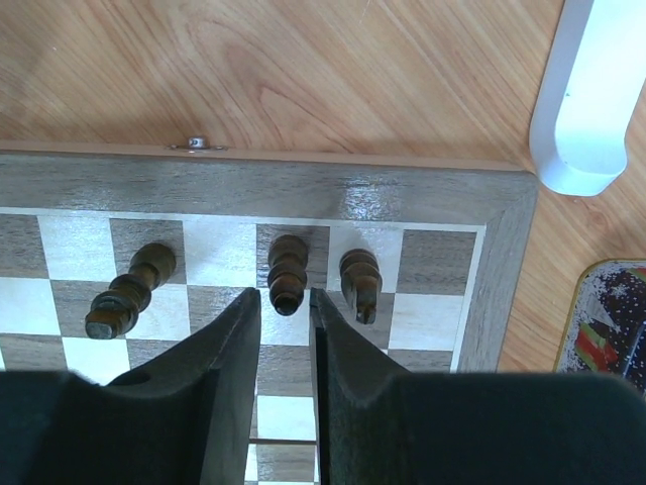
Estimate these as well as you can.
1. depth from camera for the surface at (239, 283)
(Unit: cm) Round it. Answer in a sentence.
The photo places the surface at (239, 283) at a depth of 19 cm.
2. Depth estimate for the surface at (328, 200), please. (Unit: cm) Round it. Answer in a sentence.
Judging by eye, the surface at (328, 200) is 18 cm from the camera.
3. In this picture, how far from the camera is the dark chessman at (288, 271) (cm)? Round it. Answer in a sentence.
The distance from the camera to the dark chessman at (288, 271) comes out to 16 cm.
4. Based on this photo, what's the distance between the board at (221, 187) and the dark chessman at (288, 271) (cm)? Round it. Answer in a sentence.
The actual distance between the board at (221, 187) and the dark chessman at (288, 271) is close to 4 cm.
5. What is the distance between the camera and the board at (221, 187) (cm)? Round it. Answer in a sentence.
The distance between the lens and the board at (221, 187) is 17 cm.
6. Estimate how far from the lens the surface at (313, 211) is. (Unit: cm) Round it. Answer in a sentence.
From where the picture was taken, the surface at (313, 211) is about 18 cm away.
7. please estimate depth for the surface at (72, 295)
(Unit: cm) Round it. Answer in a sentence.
In camera coordinates, the surface at (72, 295) has a depth of 19 cm.
